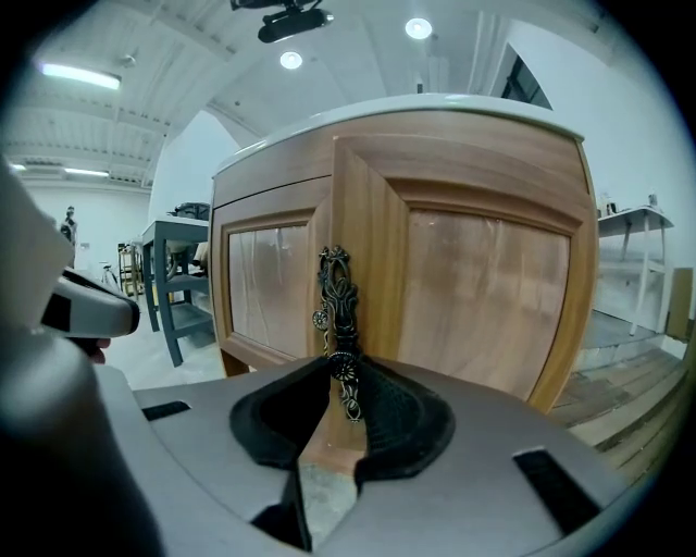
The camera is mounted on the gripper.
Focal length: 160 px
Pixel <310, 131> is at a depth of 17 centimetres.
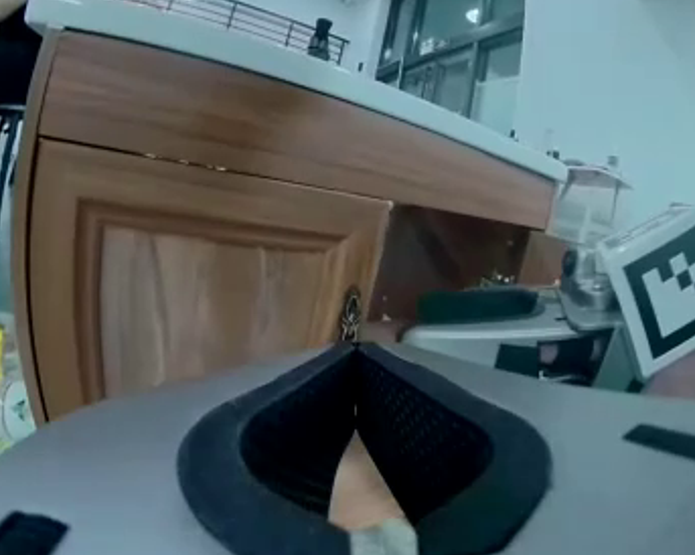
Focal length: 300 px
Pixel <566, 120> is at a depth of 203 centimetres.
